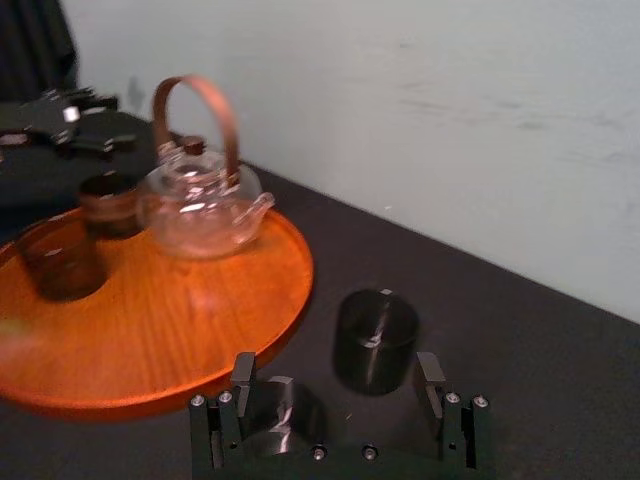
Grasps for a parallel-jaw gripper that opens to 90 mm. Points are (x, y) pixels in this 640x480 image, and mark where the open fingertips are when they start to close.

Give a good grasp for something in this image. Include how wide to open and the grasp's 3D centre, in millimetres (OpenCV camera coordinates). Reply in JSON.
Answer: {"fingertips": [[324, 326], [427, 352]], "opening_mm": 87, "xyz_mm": [43, 77, 326]}

